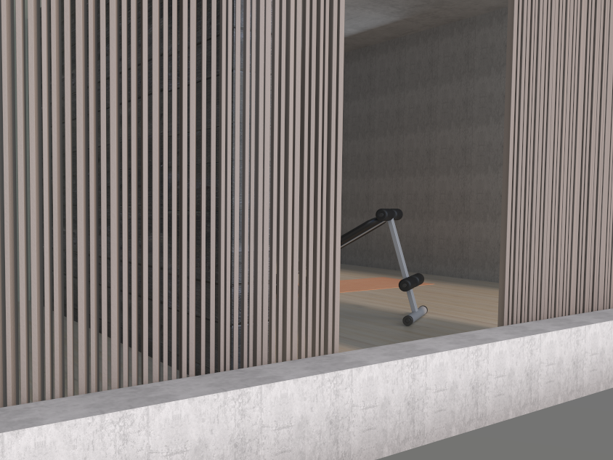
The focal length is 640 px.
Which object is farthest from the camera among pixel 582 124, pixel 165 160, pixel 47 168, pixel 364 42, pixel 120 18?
pixel 364 42

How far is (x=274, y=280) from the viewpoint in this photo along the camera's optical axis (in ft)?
6.67

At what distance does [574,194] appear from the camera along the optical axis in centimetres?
307

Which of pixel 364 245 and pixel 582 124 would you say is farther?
pixel 364 245

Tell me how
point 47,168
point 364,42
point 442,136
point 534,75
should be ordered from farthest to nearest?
point 364,42 → point 442,136 → point 534,75 → point 47,168

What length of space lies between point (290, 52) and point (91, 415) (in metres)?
1.22

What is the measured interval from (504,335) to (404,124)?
212 inches

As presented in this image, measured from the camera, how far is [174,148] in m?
1.81

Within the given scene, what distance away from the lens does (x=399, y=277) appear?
23.0ft

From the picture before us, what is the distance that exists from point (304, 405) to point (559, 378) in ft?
4.37

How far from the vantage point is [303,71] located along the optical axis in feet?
6.88

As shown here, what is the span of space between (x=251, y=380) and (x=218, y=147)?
1117 mm

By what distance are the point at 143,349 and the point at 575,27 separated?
8.00 feet

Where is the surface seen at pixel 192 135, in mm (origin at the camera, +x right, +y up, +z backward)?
(-327, 270, -1843)

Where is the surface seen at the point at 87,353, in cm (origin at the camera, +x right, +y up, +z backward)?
(-59, -33, -171)

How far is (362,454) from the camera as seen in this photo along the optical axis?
2.01 meters

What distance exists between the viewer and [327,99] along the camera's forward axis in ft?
7.20

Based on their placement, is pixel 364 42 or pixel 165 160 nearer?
pixel 165 160

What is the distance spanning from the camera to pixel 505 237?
9.10 ft

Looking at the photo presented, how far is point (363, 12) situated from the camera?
22.1ft

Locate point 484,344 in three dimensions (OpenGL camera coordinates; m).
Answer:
(0.65, -0.42, -2.36)

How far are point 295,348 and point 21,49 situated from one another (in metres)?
1.18
